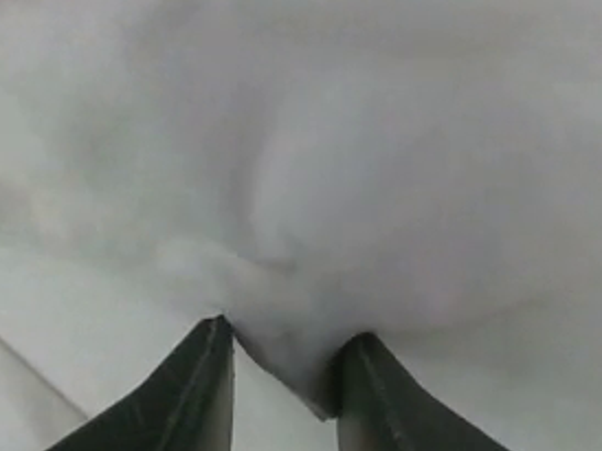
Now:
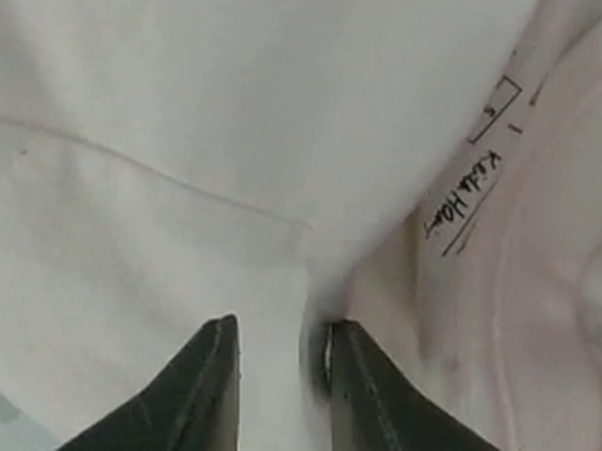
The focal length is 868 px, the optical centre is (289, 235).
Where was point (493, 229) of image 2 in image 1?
out of view
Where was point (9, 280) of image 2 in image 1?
out of view
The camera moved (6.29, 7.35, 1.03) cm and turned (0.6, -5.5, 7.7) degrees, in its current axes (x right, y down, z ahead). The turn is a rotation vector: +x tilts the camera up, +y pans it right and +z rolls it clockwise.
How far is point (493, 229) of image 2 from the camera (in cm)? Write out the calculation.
Match in image 1: out of view, so can't triangulate
Depth ~ 15.9 cm
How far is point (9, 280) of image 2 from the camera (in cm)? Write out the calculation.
Match in image 1: out of view, so can't triangulate
Depth ~ 18.1 cm
